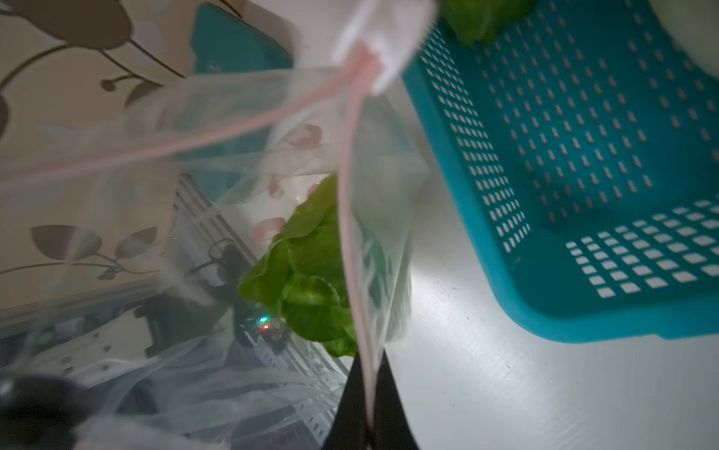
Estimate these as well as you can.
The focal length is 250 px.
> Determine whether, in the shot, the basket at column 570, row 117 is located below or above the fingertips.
Above
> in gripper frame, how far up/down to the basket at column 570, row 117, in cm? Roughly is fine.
Up: 7cm
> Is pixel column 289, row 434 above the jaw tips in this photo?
No
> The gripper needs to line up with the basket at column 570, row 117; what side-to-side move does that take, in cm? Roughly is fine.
Right: 17cm
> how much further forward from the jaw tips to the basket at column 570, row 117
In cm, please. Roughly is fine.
Approx. 17cm
